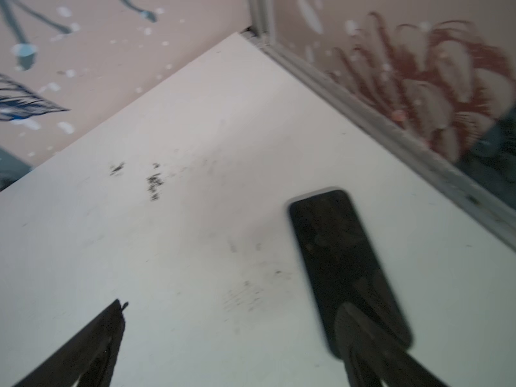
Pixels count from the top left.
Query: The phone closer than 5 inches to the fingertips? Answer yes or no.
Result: No.
